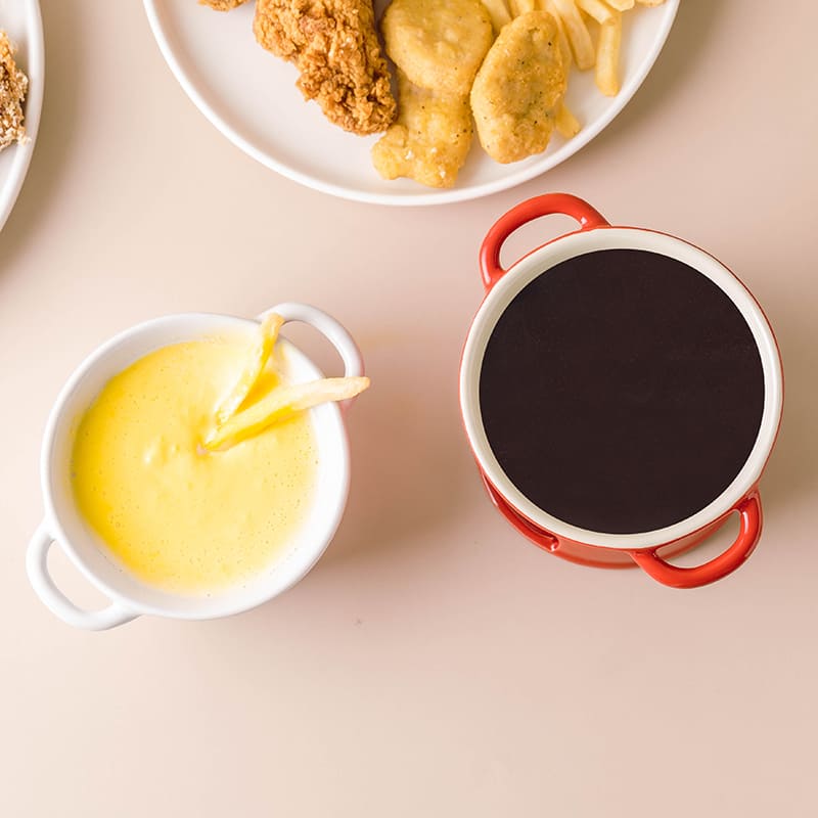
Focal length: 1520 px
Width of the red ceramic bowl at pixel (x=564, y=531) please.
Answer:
99 mm
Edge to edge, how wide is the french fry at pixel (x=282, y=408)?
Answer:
10 mm
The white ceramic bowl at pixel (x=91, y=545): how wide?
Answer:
99 mm
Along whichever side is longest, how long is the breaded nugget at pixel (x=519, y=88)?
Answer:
52 mm
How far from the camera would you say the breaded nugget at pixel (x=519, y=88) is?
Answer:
511 mm
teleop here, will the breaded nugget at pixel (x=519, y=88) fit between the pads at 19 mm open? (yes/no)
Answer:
no
